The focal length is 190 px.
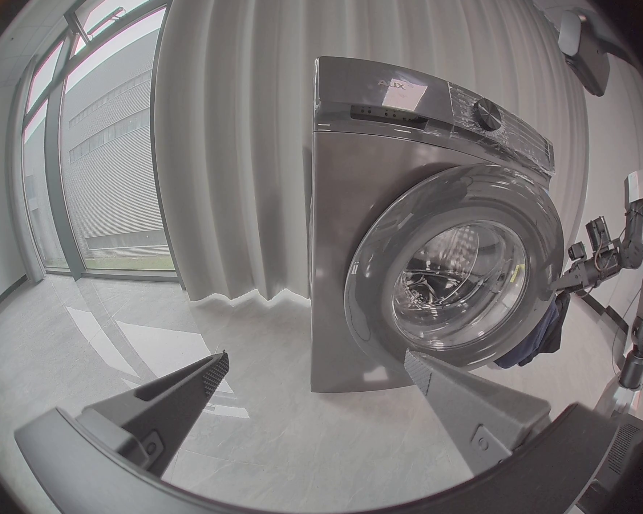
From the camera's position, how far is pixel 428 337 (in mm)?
423

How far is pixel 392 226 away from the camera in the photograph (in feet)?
0.881

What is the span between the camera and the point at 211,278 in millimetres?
920

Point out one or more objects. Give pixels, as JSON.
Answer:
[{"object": "large window", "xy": [102, 142]}]

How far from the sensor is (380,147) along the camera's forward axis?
248 mm

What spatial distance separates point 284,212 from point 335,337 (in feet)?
1.899

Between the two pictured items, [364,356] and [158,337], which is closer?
[364,356]

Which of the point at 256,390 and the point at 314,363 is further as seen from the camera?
the point at 256,390

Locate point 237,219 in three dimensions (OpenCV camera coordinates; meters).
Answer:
(-0.382, -0.170, 0.807)

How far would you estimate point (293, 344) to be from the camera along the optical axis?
29.15 inches

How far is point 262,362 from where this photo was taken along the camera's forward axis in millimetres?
648

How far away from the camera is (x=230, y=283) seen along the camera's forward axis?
2.959 feet

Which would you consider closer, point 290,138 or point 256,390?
point 256,390

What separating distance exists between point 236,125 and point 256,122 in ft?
0.315

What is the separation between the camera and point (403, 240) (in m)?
0.284

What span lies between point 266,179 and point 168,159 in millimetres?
452

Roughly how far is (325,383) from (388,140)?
0.616 metres

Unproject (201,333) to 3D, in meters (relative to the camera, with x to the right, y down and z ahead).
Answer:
(-0.549, 0.351, 0.736)
